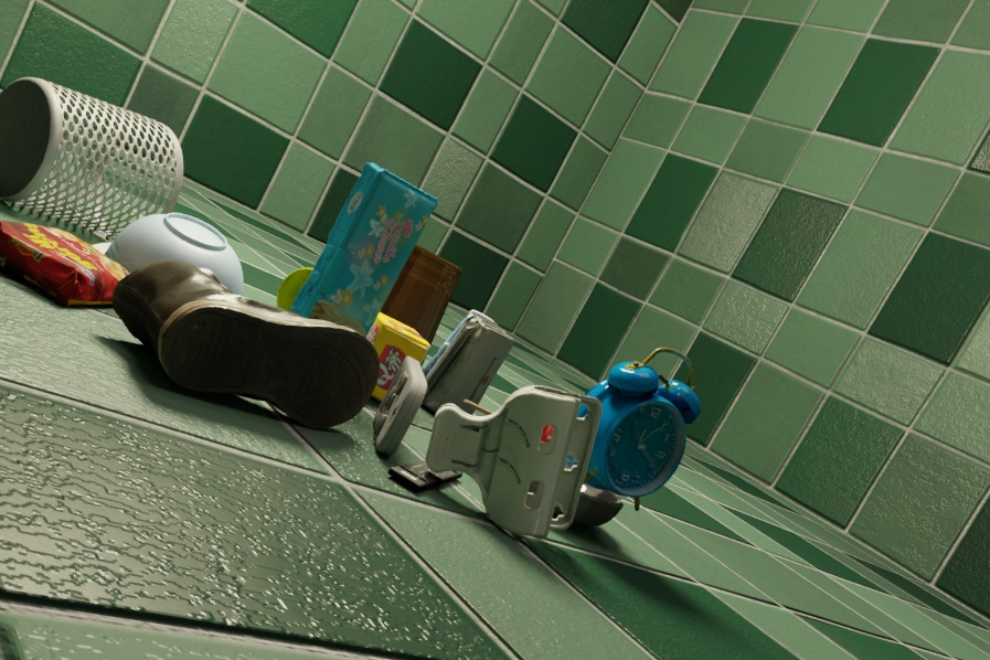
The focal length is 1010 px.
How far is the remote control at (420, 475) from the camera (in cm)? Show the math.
Edge pixels: (393, 480), (461, 473)
True size across the view: about 6.1 cm
Size in pixels = sqrt((461 - 393)^2 + (480 - 473)^2) = 68 px
Depth = focal length * true size / size in pixels = 1010 * 6.1 / 68 = 90.6 cm
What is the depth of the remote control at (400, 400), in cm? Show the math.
Edge pixels: (420, 364), (375, 451)
True size across the view: about 9.2 cm
Size in pixels = sqrt((420 - 375)^2 + (451 - 364)^2) = 98 px
Depth = focal length * true size / size in pixels = 1010 * 9.2 / 98 = 94.8 cm
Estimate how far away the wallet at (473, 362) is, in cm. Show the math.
Edge pixels: (495, 322), (427, 411)
True size across the view: about 14.1 cm
Size in pixels = sqrt((495 - 427)^2 + (411 - 322)^2) = 112 px
Depth = focal length * true size / size in pixels = 1010 * 14.1 / 112 = 127.2 cm
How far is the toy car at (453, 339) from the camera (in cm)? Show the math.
Edge pixels: (422, 367), (491, 318)
True size across the view: about 11.4 cm
Size in pixels = sqrt((491 - 422)^2 + (367 - 318)^2) = 85 px
Depth = focal length * true size / size in pixels = 1010 * 11.4 / 85 = 135.5 cm
